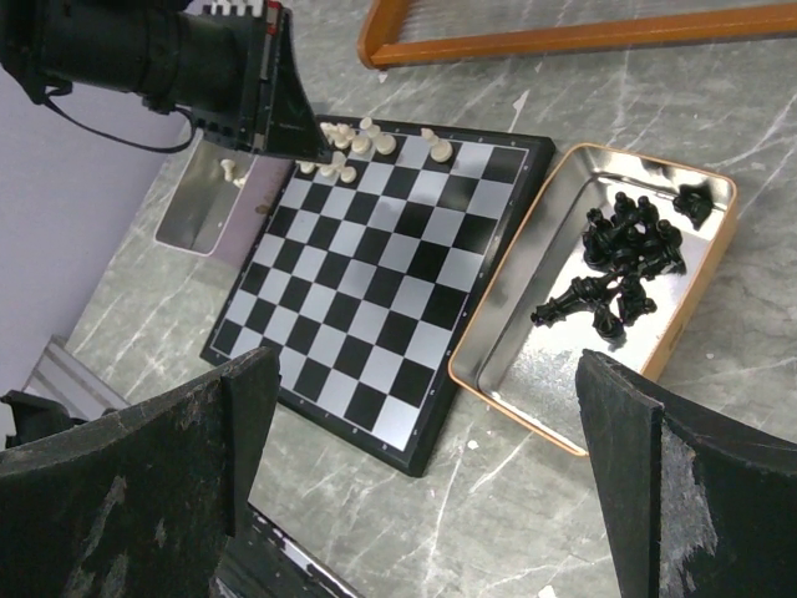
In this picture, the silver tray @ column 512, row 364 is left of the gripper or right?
Right
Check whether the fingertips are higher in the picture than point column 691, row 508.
Yes
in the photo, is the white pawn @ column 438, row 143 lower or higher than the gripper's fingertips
Higher
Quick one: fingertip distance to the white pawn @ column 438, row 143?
Approx. 35.6cm
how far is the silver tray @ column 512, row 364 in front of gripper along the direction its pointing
Approx. 13.8cm
